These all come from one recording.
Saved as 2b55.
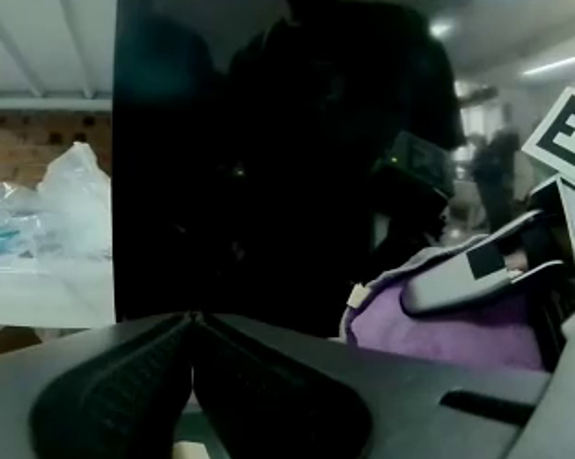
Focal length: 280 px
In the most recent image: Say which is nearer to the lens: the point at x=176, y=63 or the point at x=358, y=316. The point at x=176, y=63
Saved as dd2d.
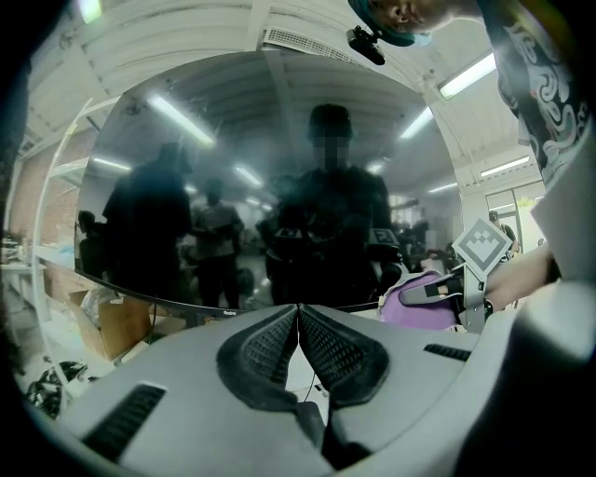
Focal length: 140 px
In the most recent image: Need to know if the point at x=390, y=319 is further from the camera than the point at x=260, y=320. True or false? True
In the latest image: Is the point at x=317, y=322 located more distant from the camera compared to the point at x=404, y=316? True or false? False
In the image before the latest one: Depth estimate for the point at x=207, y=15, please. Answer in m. 0.173 m
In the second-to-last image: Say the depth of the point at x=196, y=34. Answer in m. 0.173 m
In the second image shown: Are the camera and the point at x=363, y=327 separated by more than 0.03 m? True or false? True
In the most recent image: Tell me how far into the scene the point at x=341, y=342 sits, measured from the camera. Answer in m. 0.064 m
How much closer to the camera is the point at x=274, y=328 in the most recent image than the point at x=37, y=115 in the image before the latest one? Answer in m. 0.546 m
